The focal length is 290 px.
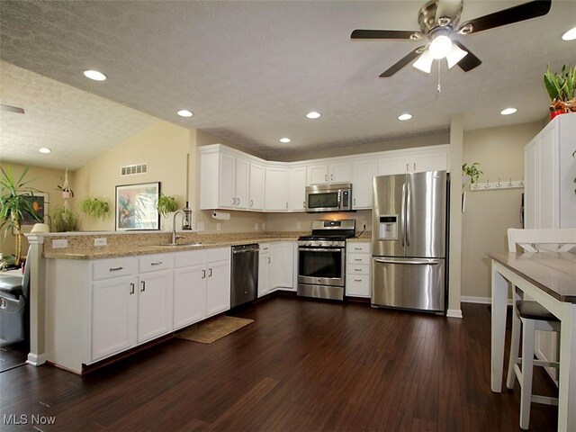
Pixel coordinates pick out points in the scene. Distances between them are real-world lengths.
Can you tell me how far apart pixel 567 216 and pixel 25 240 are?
8.54 meters

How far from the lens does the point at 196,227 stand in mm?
4215

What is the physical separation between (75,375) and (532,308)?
3167 millimetres

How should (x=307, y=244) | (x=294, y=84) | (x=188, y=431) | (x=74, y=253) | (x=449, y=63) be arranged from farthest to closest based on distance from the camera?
(x=307, y=244)
(x=294, y=84)
(x=74, y=253)
(x=449, y=63)
(x=188, y=431)

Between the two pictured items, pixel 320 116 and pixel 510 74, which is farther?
pixel 320 116

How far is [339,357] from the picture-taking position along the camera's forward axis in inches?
99.9

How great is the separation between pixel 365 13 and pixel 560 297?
1880 mm

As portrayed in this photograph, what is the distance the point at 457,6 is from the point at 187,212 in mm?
3703

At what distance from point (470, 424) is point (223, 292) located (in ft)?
8.91

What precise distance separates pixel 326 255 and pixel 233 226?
1.65 m

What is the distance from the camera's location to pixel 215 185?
4.20 meters

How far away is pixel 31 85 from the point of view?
4.09 meters

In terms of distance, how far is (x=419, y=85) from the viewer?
2.88m

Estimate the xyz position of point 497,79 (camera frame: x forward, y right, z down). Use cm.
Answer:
(276, 200, -130)

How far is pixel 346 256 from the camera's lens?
447 centimetres

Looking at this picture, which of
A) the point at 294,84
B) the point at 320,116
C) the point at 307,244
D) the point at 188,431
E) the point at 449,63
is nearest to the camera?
the point at 188,431

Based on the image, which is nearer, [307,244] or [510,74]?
[510,74]

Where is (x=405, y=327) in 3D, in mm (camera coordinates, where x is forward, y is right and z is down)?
(3338, 1354, 1281)

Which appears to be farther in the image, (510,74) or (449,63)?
(510,74)

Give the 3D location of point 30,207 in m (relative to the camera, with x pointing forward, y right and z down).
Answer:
(3.00, -2.67, -0.09)

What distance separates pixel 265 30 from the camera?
2.05 m

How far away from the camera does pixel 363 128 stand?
13.8 ft

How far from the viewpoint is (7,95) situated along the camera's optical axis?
13.9 feet
